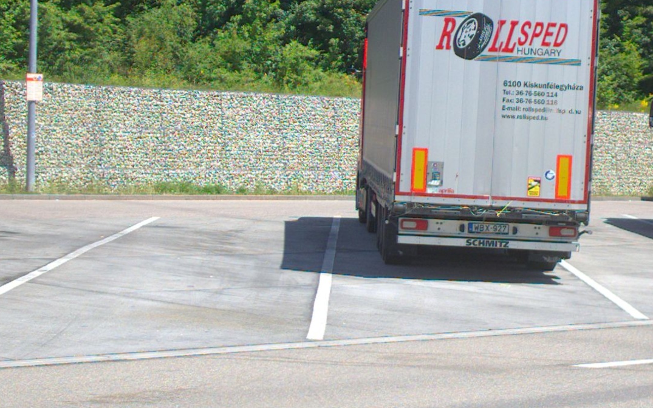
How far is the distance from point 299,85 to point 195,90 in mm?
5787

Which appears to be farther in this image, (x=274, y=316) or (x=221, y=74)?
(x=221, y=74)

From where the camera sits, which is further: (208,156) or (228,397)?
(208,156)

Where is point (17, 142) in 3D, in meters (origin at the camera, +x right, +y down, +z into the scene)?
(-7.16, -1.42, 48.45)

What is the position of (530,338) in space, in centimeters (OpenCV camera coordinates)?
(191, 125, 1944)

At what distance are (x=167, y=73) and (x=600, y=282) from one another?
27758 millimetres

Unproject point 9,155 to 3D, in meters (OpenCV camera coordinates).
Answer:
(-7.33, -1.11, 48.29)

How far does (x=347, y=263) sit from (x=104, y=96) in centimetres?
2247

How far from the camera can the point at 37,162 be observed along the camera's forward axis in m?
48.7

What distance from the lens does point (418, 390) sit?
14.5m

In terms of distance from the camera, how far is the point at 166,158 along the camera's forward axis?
51474 mm

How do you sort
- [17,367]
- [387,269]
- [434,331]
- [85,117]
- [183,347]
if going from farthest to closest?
[85,117]
[387,269]
[434,331]
[183,347]
[17,367]

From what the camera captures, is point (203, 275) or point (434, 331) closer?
point (434, 331)

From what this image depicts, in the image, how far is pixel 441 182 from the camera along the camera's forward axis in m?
26.7

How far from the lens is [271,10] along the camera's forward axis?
189 ft

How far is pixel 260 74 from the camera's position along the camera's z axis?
5565cm

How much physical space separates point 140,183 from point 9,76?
4.11 metres

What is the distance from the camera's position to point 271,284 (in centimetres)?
2494

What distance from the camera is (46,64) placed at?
5164 centimetres

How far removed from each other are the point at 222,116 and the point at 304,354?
3565 cm

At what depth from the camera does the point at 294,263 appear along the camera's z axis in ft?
93.7

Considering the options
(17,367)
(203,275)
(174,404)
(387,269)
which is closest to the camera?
(174,404)

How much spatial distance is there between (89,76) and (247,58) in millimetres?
6350
